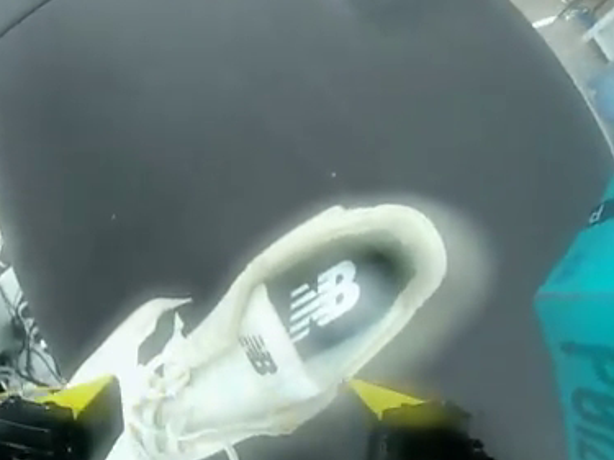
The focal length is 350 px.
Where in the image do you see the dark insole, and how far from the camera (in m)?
[326,298], 0.209 m

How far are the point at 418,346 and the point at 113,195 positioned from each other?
0.273 meters

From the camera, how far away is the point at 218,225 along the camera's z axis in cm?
25.2

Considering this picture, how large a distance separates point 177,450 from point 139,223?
0.169m

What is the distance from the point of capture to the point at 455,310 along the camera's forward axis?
0.886ft

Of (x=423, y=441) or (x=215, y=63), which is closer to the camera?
(x=423, y=441)

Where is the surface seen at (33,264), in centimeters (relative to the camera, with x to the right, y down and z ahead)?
(-22.7, 2.6, 22.3)

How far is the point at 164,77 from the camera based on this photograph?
265 millimetres

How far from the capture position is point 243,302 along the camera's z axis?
0.501 ft

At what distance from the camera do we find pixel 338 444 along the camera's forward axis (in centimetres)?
23.8

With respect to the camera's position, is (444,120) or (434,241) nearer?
(434,241)

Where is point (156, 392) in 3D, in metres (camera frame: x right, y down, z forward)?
(-0.077, 0.086, 0.155)

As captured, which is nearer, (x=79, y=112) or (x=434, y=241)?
(x=434, y=241)

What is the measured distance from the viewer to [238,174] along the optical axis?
26.0 cm

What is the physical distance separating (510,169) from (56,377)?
1.097m

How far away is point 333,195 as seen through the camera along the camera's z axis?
0.268 metres

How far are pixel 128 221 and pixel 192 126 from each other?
0.092 metres

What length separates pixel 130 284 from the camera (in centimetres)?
23.5

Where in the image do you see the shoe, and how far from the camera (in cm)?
(277,334), 14.4 cm
